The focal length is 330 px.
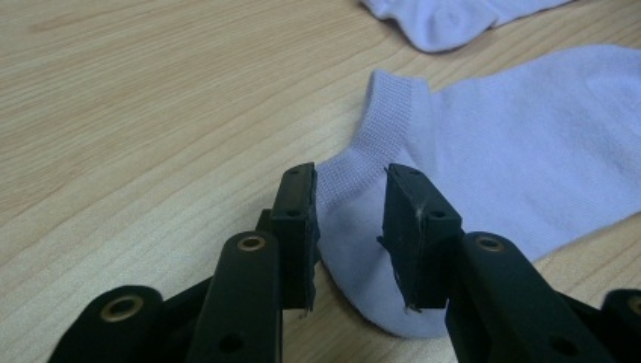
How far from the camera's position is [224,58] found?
0.157m

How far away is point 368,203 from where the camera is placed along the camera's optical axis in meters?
0.109

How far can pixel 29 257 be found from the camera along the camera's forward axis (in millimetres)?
111

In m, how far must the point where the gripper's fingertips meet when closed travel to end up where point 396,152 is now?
0.029

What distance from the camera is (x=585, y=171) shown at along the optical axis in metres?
0.137

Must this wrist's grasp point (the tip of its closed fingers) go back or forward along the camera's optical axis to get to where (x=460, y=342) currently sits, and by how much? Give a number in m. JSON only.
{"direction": "back", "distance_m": 0.045}

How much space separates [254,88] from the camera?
15.0 centimetres

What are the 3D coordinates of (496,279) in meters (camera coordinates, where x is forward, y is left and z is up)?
(0.059, -0.032, -0.018)

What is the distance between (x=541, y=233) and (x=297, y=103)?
0.367 feet

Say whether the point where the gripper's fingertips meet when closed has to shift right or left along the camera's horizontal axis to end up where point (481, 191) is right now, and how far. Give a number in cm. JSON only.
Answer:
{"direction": "right", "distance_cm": 5.4}

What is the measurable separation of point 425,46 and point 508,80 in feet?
0.143

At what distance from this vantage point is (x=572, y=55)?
16.1cm

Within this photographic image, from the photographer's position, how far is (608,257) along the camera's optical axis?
0.404 feet

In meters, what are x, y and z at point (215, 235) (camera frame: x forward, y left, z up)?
(0.118, 0.038, -0.019)

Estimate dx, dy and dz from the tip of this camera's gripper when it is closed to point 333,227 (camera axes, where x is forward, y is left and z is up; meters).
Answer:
(-0.011, 0.006, -0.007)

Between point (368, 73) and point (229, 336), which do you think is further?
point (368, 73)

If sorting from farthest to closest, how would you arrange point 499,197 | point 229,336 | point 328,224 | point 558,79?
point 558,79 > point 499,197 > point 328,224 > point 229,336

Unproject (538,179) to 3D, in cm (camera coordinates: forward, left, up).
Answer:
(13.4, -9.0, 0.1)

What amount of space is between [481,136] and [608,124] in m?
0.061

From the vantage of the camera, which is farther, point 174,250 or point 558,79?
point 558,79

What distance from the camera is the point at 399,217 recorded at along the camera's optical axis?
88 millimetres

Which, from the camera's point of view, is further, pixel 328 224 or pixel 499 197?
pixel 499 197

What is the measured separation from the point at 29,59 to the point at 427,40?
190 mm

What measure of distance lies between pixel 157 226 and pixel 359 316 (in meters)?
0.077

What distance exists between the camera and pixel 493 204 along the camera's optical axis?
12.7 cm

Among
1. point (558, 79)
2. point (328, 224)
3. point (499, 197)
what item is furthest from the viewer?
point (558, 79)

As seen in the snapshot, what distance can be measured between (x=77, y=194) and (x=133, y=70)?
63mm
